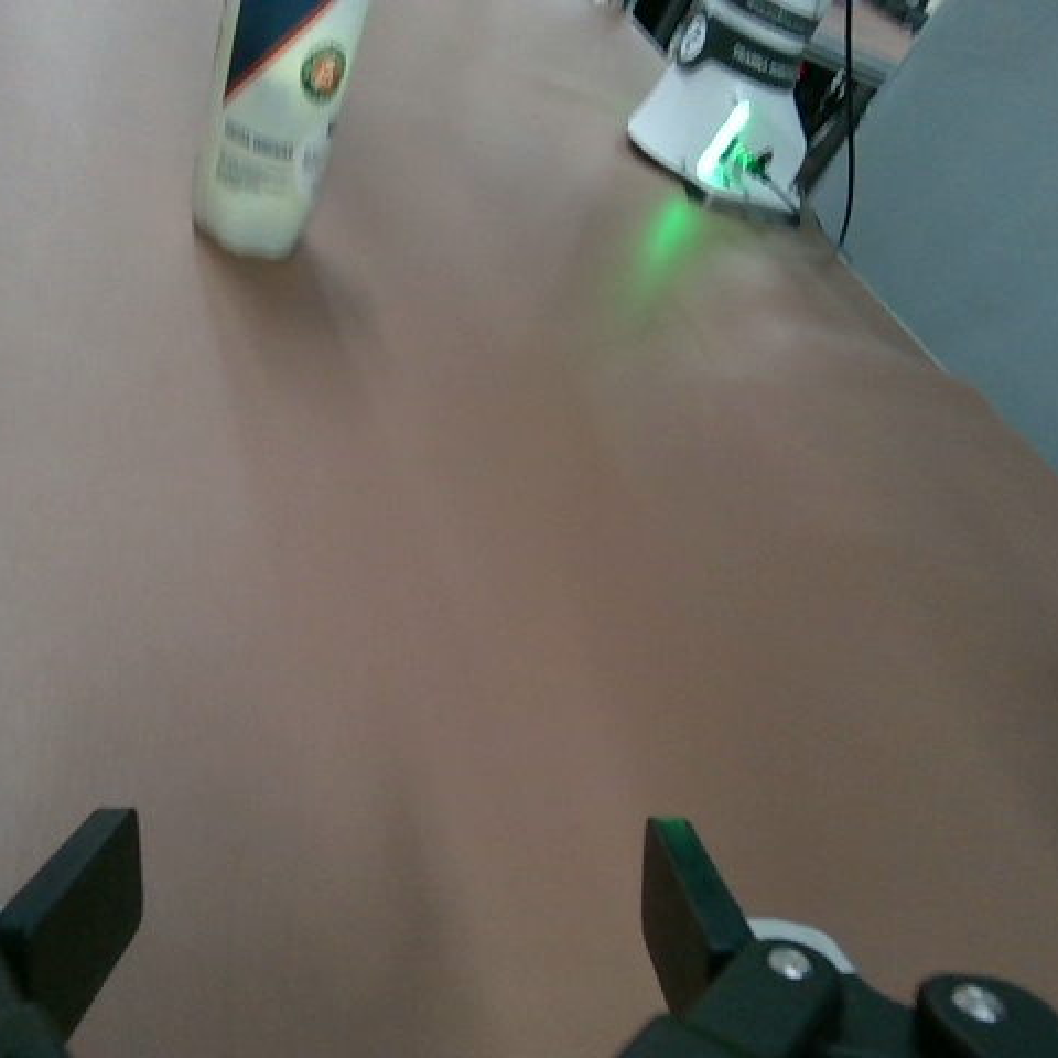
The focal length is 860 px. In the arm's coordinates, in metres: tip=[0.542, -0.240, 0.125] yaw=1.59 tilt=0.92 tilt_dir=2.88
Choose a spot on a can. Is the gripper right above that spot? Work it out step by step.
Can: at (278, 115)
Spot straight below the gripper: (266, 1044)
Offset right in the picture ≈ -0.070 m
Offset up in the picture ≈ 0.419 m
Picture right, in the arm's axes = (cos(yaw), sin(yaw)) = (cos(1.59), sin(1.59)) = (-0.019, 1.000)
Picture up, in the arm's axes = (-sin(yaw), cos(yaw)) = (-1.000, -0.019)
Move = offset right * picture right + offset up * picture up = -0.070 * (-0.019, 1.000) + 0.419 * (-1.000, -0.019) = (-0.418, -0.078) m
Target = tip + move = (0.542, -0.240) + (-0.418, -0.078) = (0.124, -0.318) m
Distance to move = sqrt((-0.418)^2 + (-0.078)^2) = 0.425 m
Lined up (within 0.02 m)? 0.425 >= 0.02, so no
